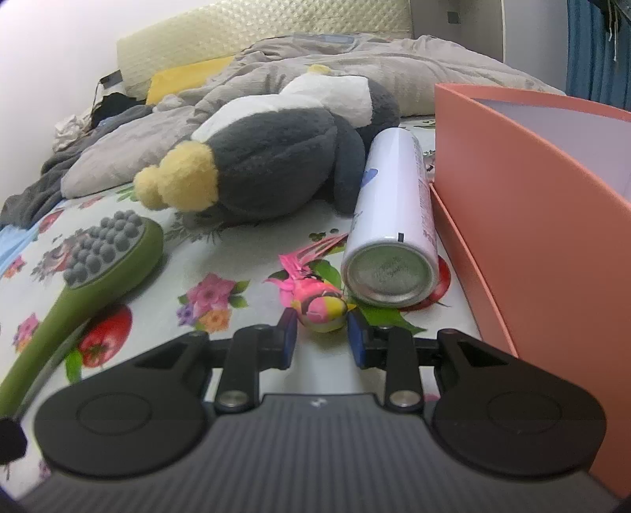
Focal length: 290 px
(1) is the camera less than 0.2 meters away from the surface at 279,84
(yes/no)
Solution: No
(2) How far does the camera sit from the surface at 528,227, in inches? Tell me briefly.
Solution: The estimated depth of the surface at 528,227 from the camera is 3.9 inches.
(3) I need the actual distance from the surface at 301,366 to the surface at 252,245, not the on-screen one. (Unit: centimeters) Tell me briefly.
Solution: The surface at 301,366 and the surface at 252,245 sit about 12.5 centimeters from each other.
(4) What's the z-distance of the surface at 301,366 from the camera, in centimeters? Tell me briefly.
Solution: The distance between the lens and the surface at 301,366 is 16.0 centimeters.
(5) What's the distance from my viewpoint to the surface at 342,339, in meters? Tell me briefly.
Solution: In camera coordinates, the surface at 342,339 has a depth of 0.171 meters.
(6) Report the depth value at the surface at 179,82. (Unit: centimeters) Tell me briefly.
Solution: The distance from the camera to the surface at 179,82 is 124.0 centimeters.
